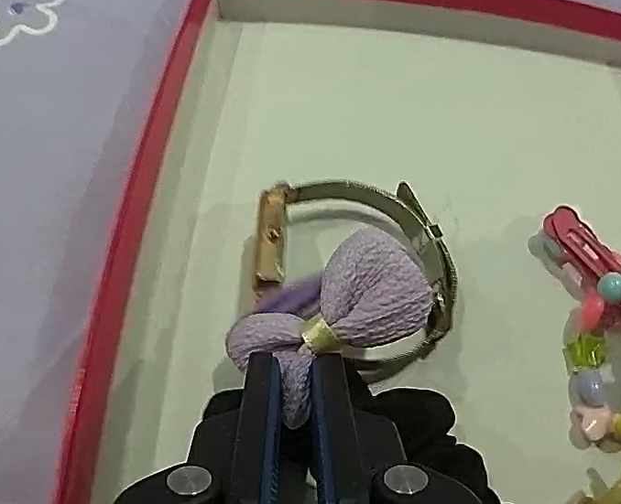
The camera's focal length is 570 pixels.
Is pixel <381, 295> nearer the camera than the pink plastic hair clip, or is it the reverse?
Pixel <381, 295>, by the look of it.
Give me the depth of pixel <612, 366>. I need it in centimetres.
Approximately 15.8cm.
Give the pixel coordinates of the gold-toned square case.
<272, 239>
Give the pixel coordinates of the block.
This photo doesn't show any block.
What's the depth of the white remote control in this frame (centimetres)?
The camera can't see the white remote control from here.
